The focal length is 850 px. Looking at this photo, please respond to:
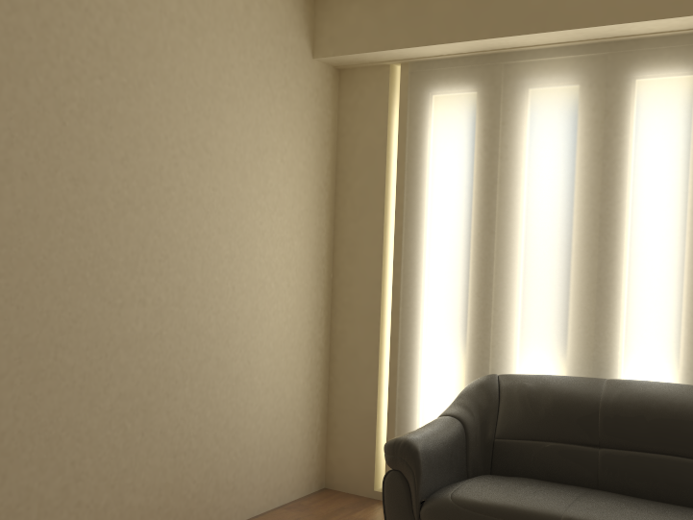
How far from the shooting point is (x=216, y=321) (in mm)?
4329

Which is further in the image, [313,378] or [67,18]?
[313,378]

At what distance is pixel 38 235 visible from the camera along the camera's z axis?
11.0 ft

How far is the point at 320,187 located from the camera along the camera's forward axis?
16.8 ft

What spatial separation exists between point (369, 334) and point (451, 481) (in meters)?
1.28

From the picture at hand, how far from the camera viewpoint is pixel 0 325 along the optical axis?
3200 mm

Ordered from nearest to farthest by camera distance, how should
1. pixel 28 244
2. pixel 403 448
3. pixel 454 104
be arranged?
pixel 28 244
pixel 403 448
pixel 454 104

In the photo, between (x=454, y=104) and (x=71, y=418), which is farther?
(x=454, y=104)

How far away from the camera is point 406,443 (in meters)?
3.86

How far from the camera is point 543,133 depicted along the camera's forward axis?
4599 mm

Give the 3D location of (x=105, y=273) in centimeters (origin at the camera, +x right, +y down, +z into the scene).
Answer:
(-105, 6, 366)

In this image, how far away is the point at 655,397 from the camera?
157 inches

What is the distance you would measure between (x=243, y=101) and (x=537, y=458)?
2322mm

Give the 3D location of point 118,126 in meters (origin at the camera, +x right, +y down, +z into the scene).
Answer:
(-1.00, -0.59, 3.70)

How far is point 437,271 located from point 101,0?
7.71 feet

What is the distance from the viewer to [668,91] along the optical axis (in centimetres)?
429

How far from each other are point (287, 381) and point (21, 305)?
195cm

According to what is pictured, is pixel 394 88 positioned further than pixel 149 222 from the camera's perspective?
Yes

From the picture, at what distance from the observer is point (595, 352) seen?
445cm

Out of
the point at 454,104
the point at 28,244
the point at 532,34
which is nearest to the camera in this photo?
the point at 28,244

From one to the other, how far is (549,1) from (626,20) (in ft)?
1.29

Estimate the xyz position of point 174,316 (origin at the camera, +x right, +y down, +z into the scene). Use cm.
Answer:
(-83, 27, 405)

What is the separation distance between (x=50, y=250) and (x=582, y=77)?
9.19 ft
